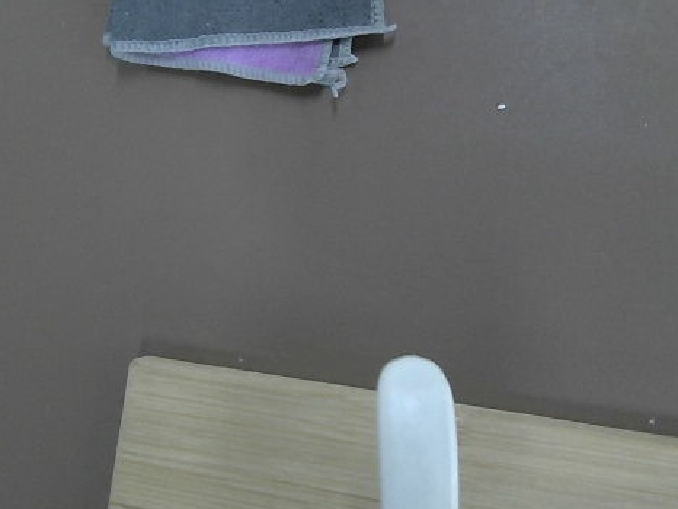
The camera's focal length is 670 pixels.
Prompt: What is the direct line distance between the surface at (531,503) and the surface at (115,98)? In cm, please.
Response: 26.6 centimeters

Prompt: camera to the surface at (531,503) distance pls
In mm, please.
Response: 272 millimeters

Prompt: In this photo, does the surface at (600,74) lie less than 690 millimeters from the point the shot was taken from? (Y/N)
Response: Y

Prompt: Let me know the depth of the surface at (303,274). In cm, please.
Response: 31.2 centimeters

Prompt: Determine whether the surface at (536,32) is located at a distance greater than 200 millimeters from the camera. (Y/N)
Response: Y

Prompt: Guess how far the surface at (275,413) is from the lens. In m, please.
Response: 0.294 meters

